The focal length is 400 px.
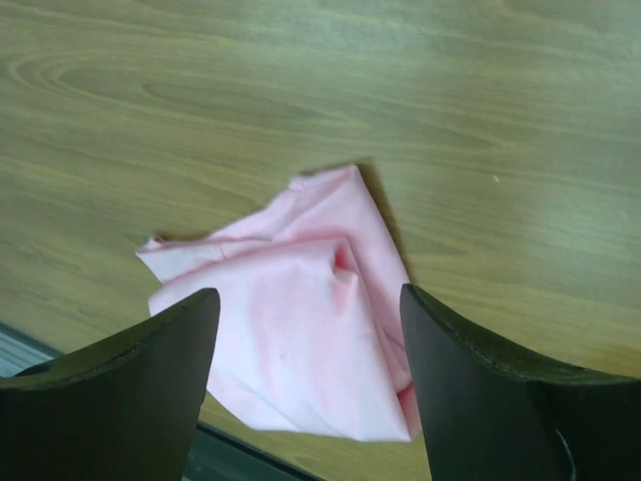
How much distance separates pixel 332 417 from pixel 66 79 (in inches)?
14.34

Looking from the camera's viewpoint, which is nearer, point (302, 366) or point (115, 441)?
point (115, 441)

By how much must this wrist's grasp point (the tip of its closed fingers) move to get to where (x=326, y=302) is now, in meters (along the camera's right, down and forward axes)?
(0.008, 0.023, 0.139)

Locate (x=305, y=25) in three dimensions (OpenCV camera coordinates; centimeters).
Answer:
(-1.0, -13.2, 23.9)

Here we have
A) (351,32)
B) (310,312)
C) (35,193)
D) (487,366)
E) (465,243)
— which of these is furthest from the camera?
(35,193)

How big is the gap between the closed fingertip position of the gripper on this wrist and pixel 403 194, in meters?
0.136

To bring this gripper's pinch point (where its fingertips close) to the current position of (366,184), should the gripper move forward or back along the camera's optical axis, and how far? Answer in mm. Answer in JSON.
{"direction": "forward", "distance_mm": 119}

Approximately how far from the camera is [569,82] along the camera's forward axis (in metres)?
0.199

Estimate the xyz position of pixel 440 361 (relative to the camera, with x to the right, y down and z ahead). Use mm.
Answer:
(30, 30, 100)

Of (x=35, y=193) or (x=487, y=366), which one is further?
(x=35, y=193)

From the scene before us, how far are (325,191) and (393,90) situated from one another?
3.01 inches

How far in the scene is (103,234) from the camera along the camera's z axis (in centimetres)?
41.0

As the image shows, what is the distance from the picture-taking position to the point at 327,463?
0.430 meters

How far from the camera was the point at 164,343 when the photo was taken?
98mm

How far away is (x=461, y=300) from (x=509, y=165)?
0.324 feet

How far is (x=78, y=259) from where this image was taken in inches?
17.69

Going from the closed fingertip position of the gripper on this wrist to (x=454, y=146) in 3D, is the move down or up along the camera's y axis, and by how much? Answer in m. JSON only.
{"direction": "up", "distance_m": 0.077}

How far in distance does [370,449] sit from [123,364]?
14.53 inches

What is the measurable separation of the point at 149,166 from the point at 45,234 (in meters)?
0.214

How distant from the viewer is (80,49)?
31.6 cm

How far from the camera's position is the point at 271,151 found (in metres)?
0.286

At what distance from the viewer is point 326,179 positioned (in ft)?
0.876

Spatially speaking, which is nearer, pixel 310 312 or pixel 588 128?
pixel 588 128

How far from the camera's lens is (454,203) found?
0.250 meters

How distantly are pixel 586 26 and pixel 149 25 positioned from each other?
27.3 cm

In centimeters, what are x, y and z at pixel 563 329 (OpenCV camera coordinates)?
(15.8, 5.6, 25.6)

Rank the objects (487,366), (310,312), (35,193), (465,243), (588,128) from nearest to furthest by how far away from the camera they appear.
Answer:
(487,366), (588,128), (465,243), (310,312), (35,193)
